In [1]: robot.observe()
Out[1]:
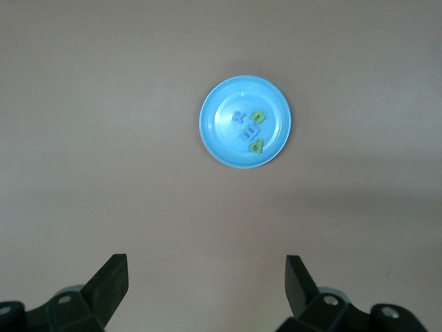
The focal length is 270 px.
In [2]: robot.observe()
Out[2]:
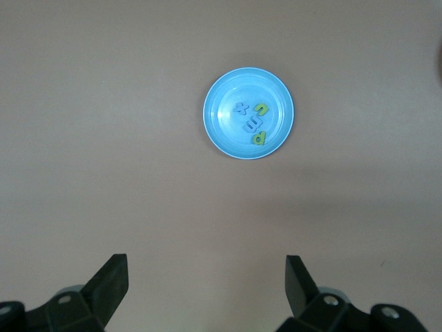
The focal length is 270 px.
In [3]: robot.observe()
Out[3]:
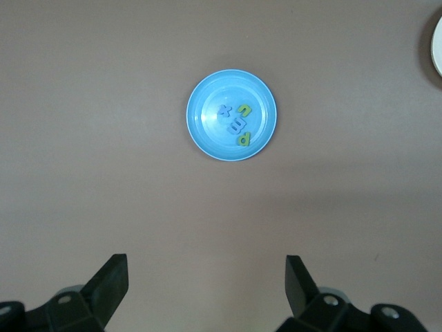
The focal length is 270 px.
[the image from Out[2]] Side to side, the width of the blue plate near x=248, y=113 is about 20.0 cm.
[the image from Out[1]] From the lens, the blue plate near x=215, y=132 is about 61.0 cm away.
